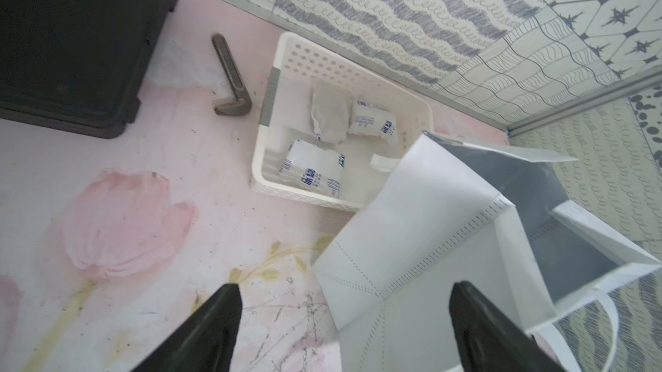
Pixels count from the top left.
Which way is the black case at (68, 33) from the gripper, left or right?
Left, no doubt.
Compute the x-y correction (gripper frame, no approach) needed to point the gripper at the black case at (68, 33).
Move the gripper 26.3 centimetres left and 7.6 centimetres up.
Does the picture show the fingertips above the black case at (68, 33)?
No.
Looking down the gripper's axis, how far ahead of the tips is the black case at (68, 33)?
Still 20.0 centimetres.
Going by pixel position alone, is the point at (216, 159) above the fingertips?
Yes.
